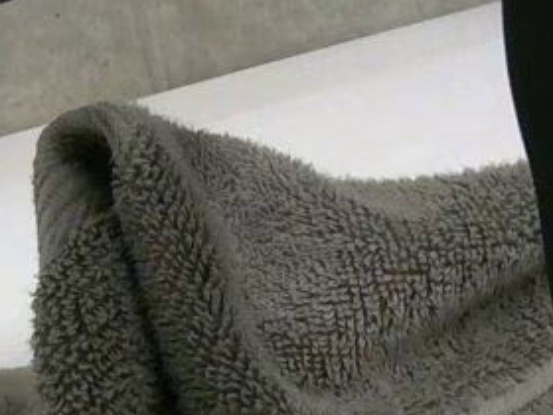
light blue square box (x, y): not found
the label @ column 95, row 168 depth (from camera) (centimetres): not in frame
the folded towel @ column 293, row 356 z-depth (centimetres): 19.1
